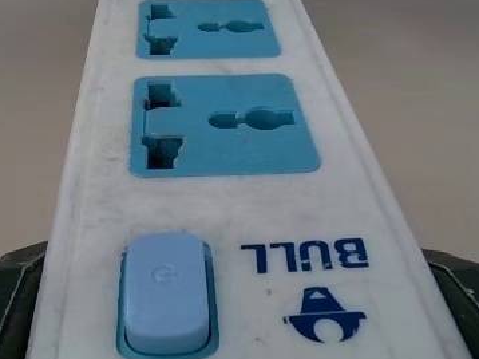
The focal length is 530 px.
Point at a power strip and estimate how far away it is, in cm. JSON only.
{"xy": [245, 327], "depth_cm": 6.6}
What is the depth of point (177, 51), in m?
0.121
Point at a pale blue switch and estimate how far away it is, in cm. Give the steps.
Location: (165, 288)
Edge pixels: (122, 297), (206, 291)
Apparent span = √((206 - 122)² + (297 - 291)²) = 84 px
Physical span ≈ 1.1 cm
Depth = focal length · physical span / apparent span = 530 · 1.1 / 84 = 6.9 cm
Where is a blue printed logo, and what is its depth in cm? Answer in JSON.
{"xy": [319, 304], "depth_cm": 6.8}
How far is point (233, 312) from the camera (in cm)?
6.8
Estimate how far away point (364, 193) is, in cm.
8.4
